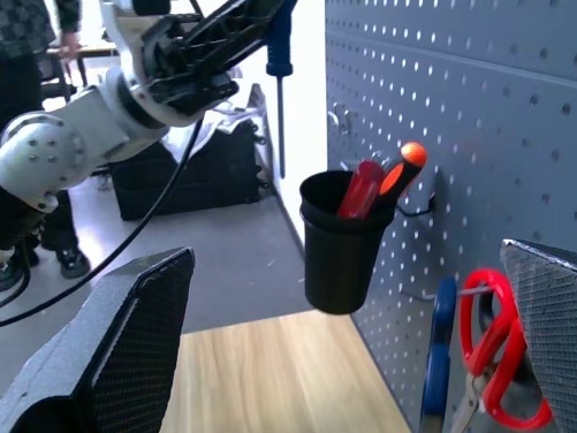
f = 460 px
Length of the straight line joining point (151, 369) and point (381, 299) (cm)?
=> about 47.6 centimeters
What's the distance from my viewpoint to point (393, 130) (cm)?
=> about 41.5 centimeters
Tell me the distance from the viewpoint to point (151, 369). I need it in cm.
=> about 7.6 centimeters
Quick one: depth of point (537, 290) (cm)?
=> about 8.8 centimeters
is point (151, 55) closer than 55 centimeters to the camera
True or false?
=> true
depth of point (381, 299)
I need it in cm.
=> about 52.7 centimeters
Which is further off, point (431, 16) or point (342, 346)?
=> point (342, 346)
